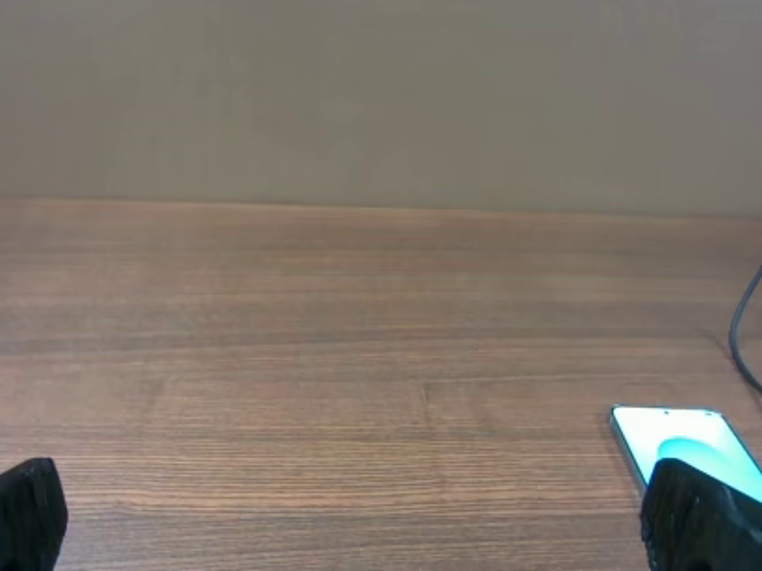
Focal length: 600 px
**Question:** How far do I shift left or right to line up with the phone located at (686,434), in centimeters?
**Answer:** 19.1 cm right

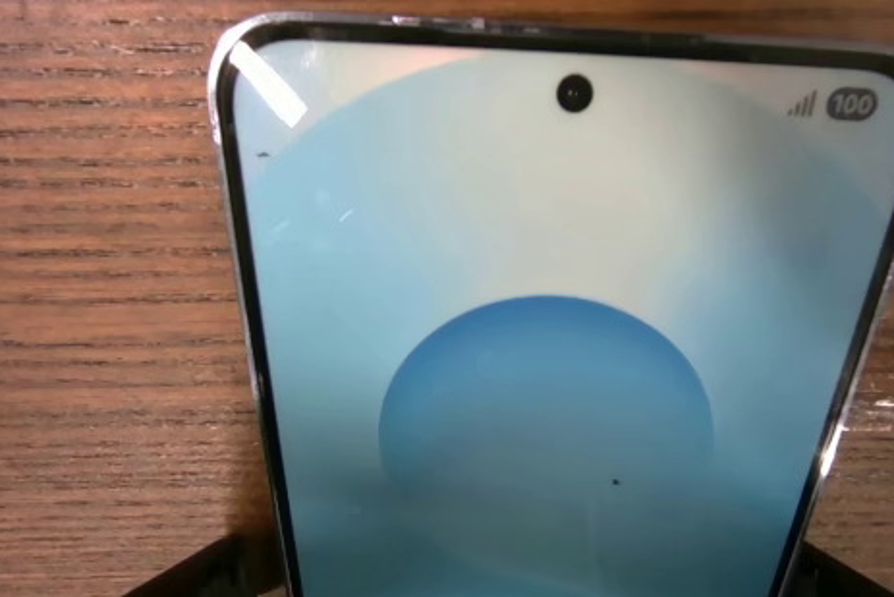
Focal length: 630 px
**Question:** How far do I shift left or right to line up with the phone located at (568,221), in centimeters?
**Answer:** 0.6 cm right

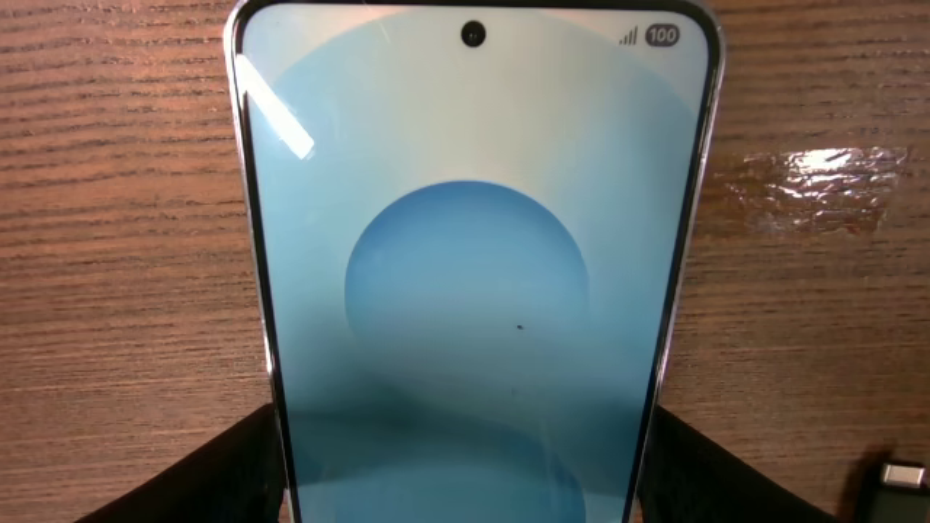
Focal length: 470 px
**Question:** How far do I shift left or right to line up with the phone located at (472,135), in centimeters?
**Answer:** 0.2 cm right

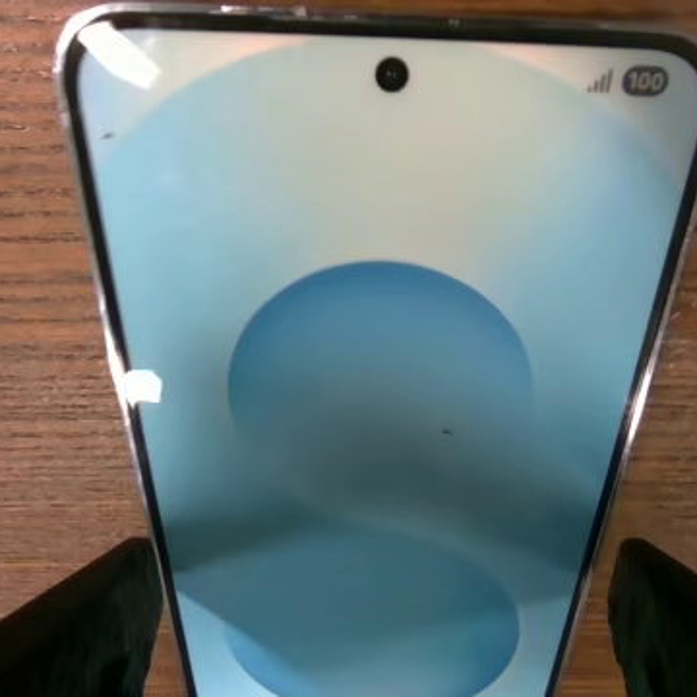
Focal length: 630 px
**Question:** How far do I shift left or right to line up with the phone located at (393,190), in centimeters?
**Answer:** 0.1 cm right

